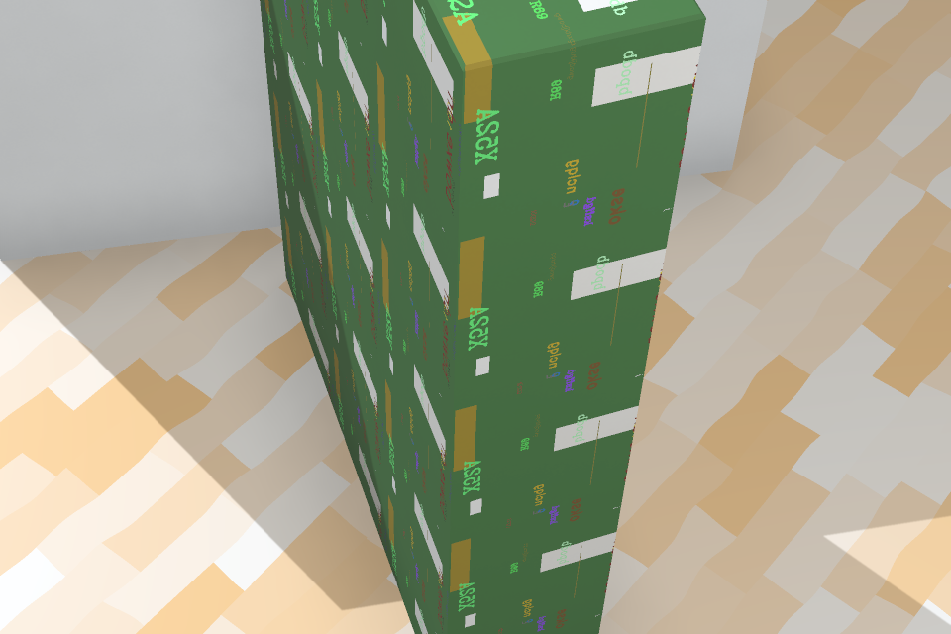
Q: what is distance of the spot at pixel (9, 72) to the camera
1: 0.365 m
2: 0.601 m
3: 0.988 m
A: 2: 0.601 m
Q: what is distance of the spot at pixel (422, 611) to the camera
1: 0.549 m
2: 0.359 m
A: 1: 0.549 m
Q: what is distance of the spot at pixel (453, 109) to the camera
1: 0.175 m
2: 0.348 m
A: 2: 0.348 m
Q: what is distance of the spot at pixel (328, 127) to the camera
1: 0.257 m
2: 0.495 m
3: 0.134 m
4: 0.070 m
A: 2: 0.495 m
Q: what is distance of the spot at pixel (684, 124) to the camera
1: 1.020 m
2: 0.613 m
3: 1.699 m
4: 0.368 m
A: 4: 0.368 m
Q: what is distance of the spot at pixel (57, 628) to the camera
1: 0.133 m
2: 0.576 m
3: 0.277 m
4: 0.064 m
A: 2: 0.576 m
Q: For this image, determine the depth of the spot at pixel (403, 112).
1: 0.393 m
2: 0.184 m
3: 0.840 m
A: 1: 0.393 m
